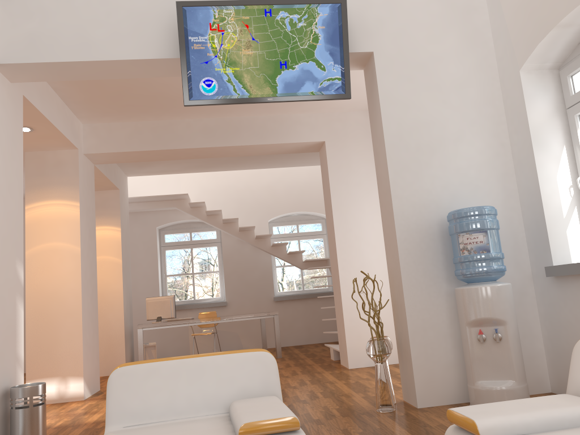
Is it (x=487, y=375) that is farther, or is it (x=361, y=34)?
(x=361, y=34)

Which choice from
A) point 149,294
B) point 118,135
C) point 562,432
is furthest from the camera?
point 149,294

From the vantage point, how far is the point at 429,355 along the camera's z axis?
157 inches

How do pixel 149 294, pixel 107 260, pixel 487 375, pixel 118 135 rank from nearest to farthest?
pixel 487 375 → pixel 118 135 → pixel 107 260 → pixel 149 294

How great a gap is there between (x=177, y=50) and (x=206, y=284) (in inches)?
341

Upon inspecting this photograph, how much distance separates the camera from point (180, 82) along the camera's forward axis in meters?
5.56

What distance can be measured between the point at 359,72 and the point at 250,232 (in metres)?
4.77

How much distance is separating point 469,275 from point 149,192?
792 centimetres

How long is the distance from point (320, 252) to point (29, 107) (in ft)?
28.4

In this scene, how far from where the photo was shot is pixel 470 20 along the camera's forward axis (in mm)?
4550

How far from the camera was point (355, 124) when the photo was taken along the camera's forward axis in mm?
6884

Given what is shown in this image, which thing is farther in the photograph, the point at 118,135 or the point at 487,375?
the point at 118,135

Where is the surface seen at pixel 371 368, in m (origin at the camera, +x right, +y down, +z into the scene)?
(1.01, 1.86, 6.19)

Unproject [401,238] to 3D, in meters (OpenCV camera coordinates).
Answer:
(0.92, 0.17, 4.13)

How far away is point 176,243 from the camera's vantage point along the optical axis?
10586 millimetres

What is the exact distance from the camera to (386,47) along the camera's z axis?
14.5 feet

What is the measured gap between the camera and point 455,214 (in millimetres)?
3861

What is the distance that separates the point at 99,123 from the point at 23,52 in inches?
97.0

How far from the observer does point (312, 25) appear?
414 cm

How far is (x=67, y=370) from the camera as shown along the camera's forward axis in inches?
228

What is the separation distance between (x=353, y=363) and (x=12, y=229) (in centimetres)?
417

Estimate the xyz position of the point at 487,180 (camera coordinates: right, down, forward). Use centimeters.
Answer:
(169, -32, 430)

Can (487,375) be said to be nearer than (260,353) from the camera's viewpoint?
No
